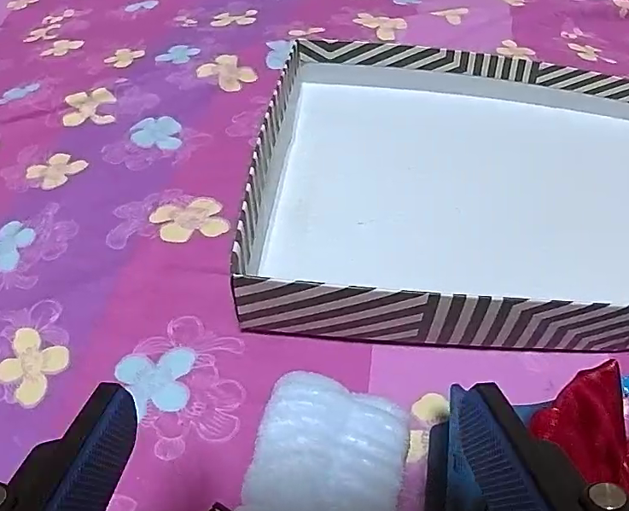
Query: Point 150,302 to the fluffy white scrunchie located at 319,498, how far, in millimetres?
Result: About 142 millimeters, straight-line.
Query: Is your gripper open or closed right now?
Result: My gripper is open.
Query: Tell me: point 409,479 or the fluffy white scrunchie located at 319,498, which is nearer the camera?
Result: I'd say the fluffy white scrunchie located at 319,498.
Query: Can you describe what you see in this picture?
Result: I see an open, empty box with a striped rim and a white inside on a pink and purple flowered cloth, with a fluffy white item, something blue and some shiny red fabric near my gripper's fingers.
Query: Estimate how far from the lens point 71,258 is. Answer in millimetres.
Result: Roughly 261 millimeters.
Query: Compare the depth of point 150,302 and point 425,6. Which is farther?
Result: Point 425,6 is the farther one.
